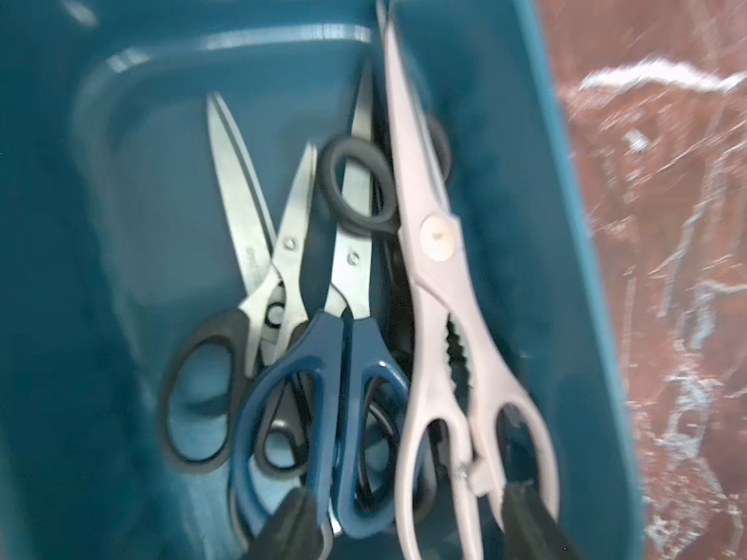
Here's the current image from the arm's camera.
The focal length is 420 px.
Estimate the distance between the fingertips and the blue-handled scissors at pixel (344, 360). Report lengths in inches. The blue-handled scissors at pixel (344, 360) are 2.6 inches away.
